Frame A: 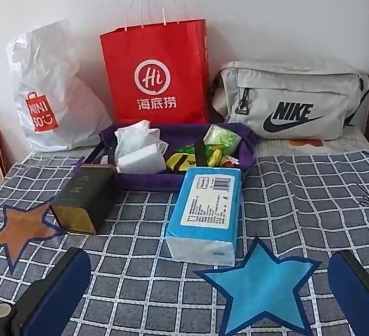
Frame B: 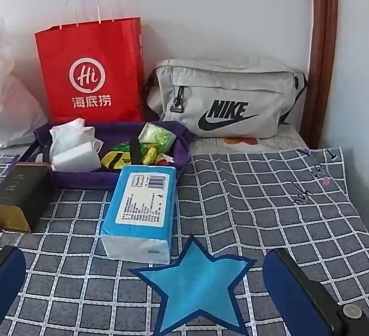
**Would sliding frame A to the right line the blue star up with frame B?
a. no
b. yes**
a

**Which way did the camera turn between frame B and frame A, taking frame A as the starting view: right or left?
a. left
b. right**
b

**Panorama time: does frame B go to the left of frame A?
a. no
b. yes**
a

